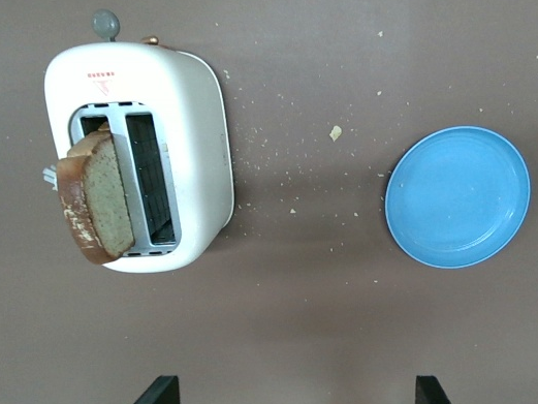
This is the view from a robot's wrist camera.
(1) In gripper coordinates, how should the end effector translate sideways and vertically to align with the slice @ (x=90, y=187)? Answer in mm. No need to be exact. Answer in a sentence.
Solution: Go 184 mm to the left and 85 mm up.
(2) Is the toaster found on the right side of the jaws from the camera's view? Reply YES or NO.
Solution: NO
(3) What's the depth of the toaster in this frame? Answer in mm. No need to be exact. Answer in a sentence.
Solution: The toaster sits about 360 mm away.
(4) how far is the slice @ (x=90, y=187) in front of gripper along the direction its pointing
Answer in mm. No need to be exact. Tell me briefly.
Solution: Something like 172 mm.
